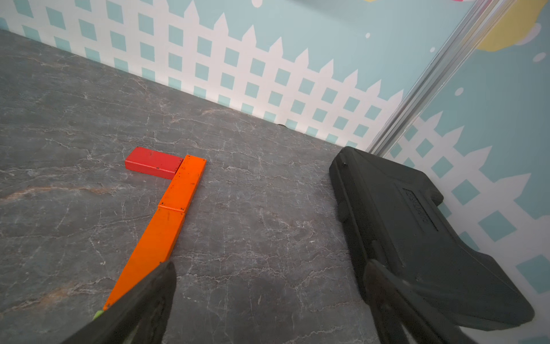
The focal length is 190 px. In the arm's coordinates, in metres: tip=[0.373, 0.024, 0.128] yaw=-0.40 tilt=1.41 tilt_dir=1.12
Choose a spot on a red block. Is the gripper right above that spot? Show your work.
Red block: at (147, 161)
Going straight down, the gripper lands: below the picture
Gap right in the picture ≈ -0.141 m
Gap up in the picture ≈ 0.156 m
Picture right, in the arm's axes = (cos(yaw), sin(yaw)) = (cos(-0.40), sin(-0.40)) = (0.921, -0.389)
Picture up, in the arm's axes = (-sin(yaw), cos(yaw)) = (0.389, 0.921)
Move = gap right · picture right + gap up · picture up = -0.141 · (0.921, -0.389) + 0.156 · (0.389, 0.921) = (-0.069, 0.199) m
New position = tip + move = (0.373, 0.024) + (-0.069, 0.199) = (0.304, 0.223) m
Distance to move = √((-0.069)² + 0.199²) = 0.211 m
Lined up (within 0.02 m)? 0.211 ≥ 0.02, so no
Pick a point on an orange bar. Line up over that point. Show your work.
Orange bar: at (151, 252)
Going straight down, the gripper lands: below the picture
Gap right in the picture ≈ -0.085 m
Gap up in the picture ≈ 0.051 m
Picture right, in the arm's axes = (cos(yaw), sin(yaw)) = (cos(-0.40), sin(-0.40)) = (0.921, -0.389)
Picture up, in the arm's axes = (-sin(yaw), cos(yaw)) = (0.389, 0.921)
Move = gap right · picture right + gap up · picture up = -0.085 · (0.921, -0.389) + 0.051 · (0.389, 0.921) = (-0.058, 0.080) m
New position = tip + move = (0.373, 0.024) + (-0.058, 0.080) = (0.315, 0.104) m
Distance to move = √((-0.058)² + 0.080²) = 0.099 m
Already lined up (within 0.02 m)? 0.099 ≥ 0.02, so no
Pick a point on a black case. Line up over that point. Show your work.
Black case: at (398, 231)
Going straight down, the gripper lands: below the picture
Gap right in the picture ≈ 0.175 m
Gap up in the picture ≈ 0.099 m
Picture right, in the arm's axes = (cos(yaw), sin(yaw)) = (cos(-0.40), sin(-0.40)) = (0.921, -0.389)
Picture up, in the arm's axes = (-sin(yaw), cos(yaw)) = (0.389, 0.921)
Move = gap right · picture right + gap up · picture up = 0.175 · (0.921, -0.389) + 0.099 · (0.389, 0.921) = (0.200, 0.023) m
New position = tip + move = (0.373, 0.024) + (0.200, 0.023) = (0.573, 0.047) m
Distance to move = √(0.200² + 0.023²) = 0.201 m
Already lined up (within 0.02 m)? 0.201 ≥ 0.02, so no
